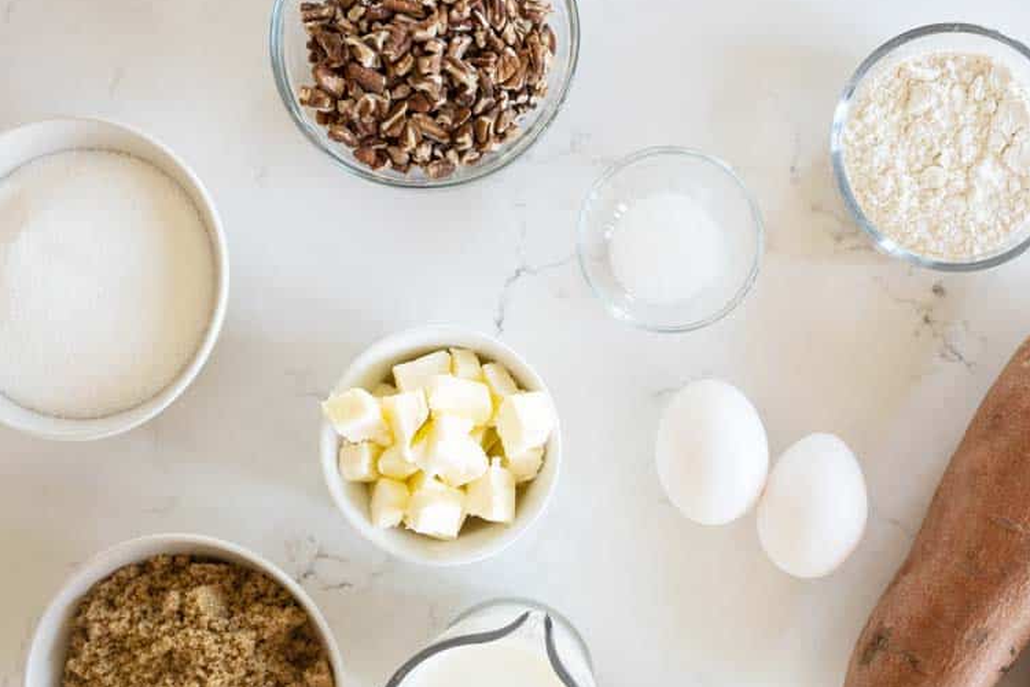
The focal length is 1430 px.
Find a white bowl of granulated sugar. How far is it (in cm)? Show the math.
Position in the image: (69, 276)
Opposite edges: (26, 432), (111, 121)
Size in the image = √((111 − 26)² + (432 − 121)²) = 322 px
Physical size ≈ 12.2 cm
Distance = focal length × physical size ÷ size in the image = 1430 × 12.2 ÷ 322 = 54.2 cm
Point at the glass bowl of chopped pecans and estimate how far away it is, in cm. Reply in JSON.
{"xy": [425, 37], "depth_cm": 52.6}
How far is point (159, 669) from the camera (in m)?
0.53
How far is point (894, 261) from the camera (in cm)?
59.4
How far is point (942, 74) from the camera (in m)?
0.57
